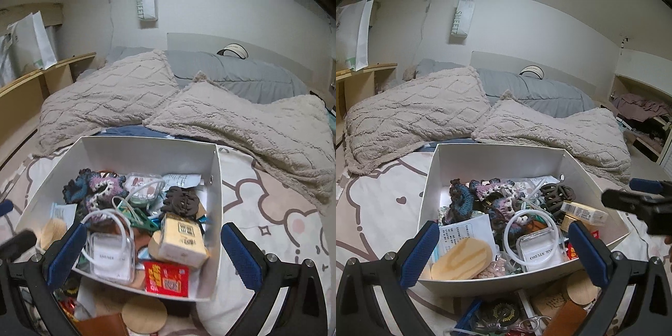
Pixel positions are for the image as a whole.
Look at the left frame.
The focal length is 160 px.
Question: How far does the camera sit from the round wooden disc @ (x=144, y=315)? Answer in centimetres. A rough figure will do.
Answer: ~15 centimetres

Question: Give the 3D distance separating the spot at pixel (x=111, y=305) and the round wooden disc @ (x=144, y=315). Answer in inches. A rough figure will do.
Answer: ~2 inches

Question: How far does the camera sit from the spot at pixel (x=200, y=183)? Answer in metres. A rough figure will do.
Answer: ~0.35 metres

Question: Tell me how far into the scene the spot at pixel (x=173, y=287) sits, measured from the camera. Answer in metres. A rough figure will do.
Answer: ~0.17 metres

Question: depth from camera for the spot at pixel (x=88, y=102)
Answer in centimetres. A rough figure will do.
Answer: ~53 centimetres

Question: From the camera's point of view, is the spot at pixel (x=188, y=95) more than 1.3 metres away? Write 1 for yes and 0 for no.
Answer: 0

